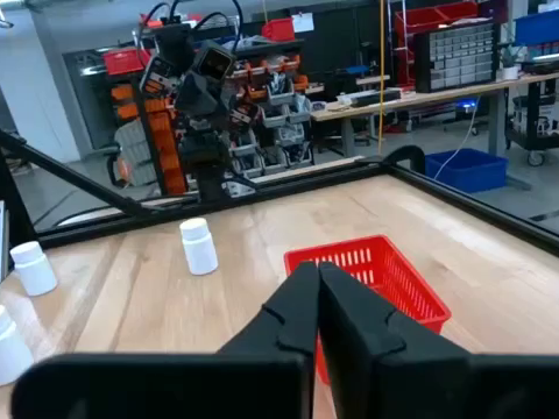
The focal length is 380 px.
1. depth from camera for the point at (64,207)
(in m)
3.128 metres
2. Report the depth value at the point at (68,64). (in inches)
165.0 inches
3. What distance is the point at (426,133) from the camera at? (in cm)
376.8 centimetres
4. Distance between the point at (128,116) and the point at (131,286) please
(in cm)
259.1 centimetres
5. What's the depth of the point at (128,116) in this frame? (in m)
2.804 metres
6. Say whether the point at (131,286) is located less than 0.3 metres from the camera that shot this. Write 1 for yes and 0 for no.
0
